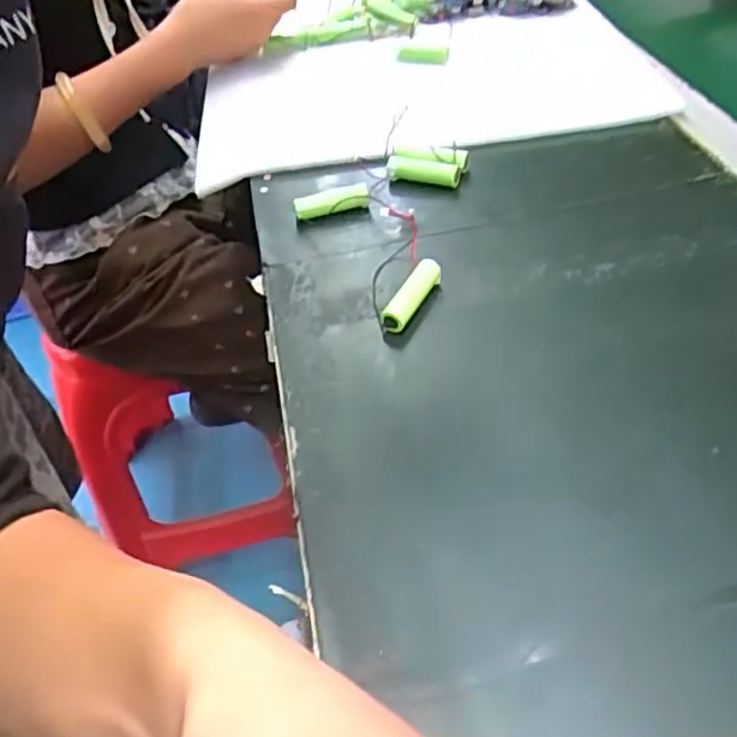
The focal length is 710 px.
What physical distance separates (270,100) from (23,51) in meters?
0.343

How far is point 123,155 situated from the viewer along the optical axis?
2.390ft

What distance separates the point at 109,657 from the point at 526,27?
2.331 feet

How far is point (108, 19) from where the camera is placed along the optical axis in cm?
67.7

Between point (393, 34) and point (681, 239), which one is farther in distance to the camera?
point (393, 34)

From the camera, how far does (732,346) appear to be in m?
0.360

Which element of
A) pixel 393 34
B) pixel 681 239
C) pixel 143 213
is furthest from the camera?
pixel 143 213

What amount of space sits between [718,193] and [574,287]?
13.4cm

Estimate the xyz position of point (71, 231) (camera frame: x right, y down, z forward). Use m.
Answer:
(-0.304, -0.141, 0.725)

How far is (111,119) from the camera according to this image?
62.8 cm

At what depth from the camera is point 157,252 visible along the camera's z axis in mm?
753

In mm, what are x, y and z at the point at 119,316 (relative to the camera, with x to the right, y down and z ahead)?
(-269, -56, 763)

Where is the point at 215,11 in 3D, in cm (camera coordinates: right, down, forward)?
(-12.8, -30.0, 59.4)

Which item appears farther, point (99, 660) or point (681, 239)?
point (681, 239)

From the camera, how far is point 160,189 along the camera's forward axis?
0.757m

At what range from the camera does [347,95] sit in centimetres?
74.4

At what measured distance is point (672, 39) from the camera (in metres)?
0.830

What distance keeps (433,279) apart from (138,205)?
17.99 inches

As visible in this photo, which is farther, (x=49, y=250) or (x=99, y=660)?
(x=49, y=250)

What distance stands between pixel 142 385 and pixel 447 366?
0.602 meters

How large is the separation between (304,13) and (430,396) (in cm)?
63.9

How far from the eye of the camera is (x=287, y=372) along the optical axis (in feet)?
1.201

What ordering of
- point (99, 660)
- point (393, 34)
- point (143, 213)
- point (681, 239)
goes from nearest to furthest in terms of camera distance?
1. point (99, 660)
2. point (681, 239)
3. point (393, 34)
4. point (143, 213)
